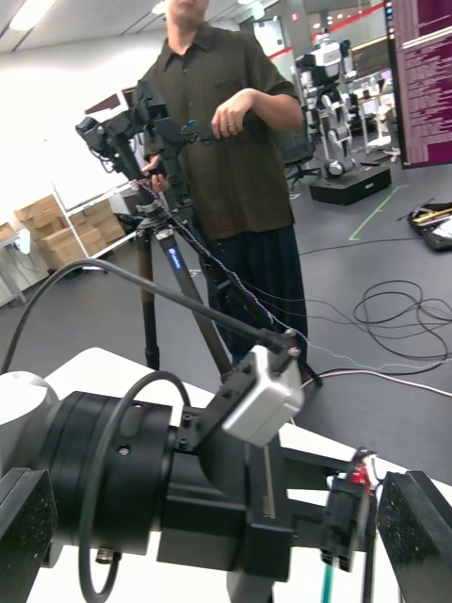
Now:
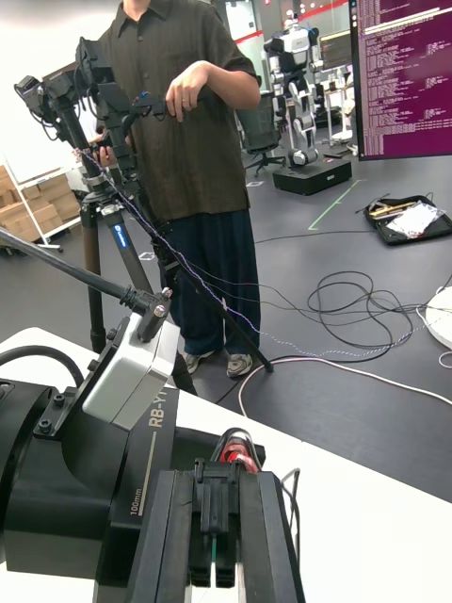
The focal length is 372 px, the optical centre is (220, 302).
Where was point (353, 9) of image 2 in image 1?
[390, 23]
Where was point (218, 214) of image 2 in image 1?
[265, 231]
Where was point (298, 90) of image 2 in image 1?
[332, 102]
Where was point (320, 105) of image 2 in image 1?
[355, 114]
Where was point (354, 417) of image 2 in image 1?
[411, 432]
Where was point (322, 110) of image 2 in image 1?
[357, 119]
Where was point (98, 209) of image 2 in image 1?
[153, 234]
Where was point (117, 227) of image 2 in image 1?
[171, 250]
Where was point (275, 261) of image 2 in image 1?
[317, 273]
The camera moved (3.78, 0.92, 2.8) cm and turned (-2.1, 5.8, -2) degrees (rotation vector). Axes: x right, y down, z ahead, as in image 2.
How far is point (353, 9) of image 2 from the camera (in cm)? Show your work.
Match in image 1: (390, 23)
Lens distortion: too large to triangulate
Depth by eye: about 121.4 cm
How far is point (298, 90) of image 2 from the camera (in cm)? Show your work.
Match in image 1: (332, 102)
Lens distortion: small
With the camera's turn undone = (332, 102) rotated by (2.1, -5.8, 2) degrees = (301, 93)
Disparity in x = 301 - 298 = 3 px, too small to triangulate
Depth by eye: about 386.6 cm
